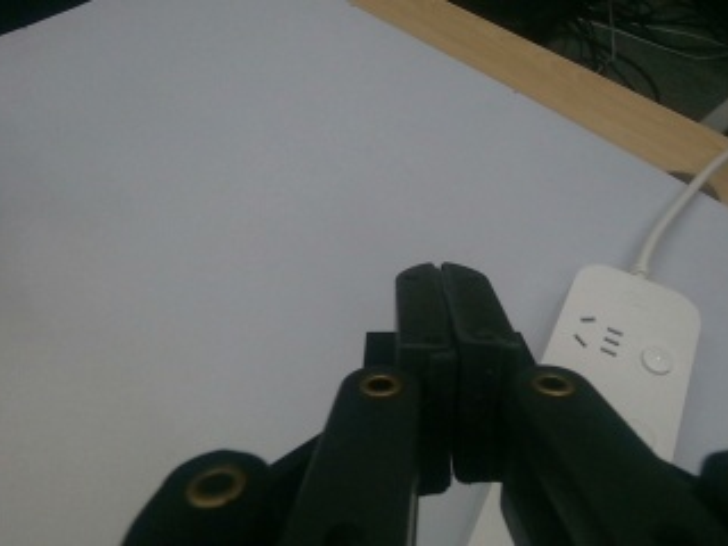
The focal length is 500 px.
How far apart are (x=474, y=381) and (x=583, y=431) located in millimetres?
19

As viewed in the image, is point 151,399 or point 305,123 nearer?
point 151,399

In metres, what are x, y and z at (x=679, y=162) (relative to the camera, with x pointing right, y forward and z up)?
(0.235, 0.357, 0.082)

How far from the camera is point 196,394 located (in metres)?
0.269

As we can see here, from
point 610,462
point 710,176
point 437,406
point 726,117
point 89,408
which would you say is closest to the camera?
point 610,462

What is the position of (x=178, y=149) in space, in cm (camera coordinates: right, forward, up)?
(-13.9, 37.6, 9.3)

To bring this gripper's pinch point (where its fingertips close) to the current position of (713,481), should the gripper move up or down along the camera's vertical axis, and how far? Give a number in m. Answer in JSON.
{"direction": "down", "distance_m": 0.017}

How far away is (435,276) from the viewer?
0.106m

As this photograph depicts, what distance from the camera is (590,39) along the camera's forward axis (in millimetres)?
1486

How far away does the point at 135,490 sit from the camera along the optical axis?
9.56 inches

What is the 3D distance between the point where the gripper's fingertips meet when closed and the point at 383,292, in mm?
187

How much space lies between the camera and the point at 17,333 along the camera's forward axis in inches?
11.59

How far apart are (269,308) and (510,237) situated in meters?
0.159

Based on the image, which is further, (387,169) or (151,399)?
(387,169)

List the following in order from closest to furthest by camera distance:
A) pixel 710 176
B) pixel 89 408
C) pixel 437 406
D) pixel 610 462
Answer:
pixel 610 462, pixel 437 406, pixel 89 408, pixel 710 176

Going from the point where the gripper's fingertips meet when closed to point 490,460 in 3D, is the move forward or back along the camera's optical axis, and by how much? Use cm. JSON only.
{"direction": "back", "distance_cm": 3.4}

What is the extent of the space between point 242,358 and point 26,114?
0.970ft

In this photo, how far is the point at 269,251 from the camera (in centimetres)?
31.9

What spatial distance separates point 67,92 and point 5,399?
27.0 cm

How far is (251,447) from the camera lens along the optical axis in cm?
25.1

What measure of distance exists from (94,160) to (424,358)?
1.233 ft

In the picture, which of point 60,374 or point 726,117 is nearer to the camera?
point 60,374

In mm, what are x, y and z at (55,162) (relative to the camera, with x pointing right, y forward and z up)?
(-228, 373, 82)

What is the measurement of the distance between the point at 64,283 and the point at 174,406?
0.381ft

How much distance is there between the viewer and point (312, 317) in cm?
29.2

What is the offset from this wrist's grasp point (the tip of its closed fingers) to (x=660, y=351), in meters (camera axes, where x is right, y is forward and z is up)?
(0.132, 0.124, -0.032)

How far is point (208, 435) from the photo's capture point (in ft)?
0.840
